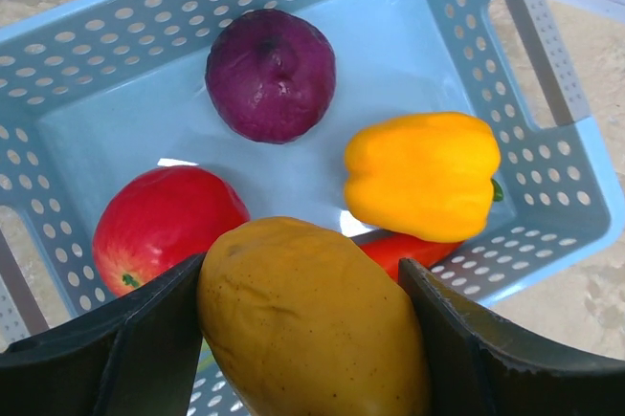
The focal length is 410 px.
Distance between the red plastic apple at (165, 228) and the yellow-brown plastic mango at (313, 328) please Roughly 12.6 centimetres.
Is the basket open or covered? The basket is open at the top.
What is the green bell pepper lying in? The bell pepper is yellow, not green, and it is lying in a light blue basket.
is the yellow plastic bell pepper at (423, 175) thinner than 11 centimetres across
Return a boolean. True
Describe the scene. A black gripper holds a yellow-brown, rounded object over a light blue basket with holes in its sides. In the basket are a purple onion-like item, a round red item, a yellow bell pepper and a partly hidden red item. The basket sits on a pale, beige surface.
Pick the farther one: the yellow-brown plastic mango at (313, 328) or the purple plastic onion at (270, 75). The farther one is the purple plastic onion.
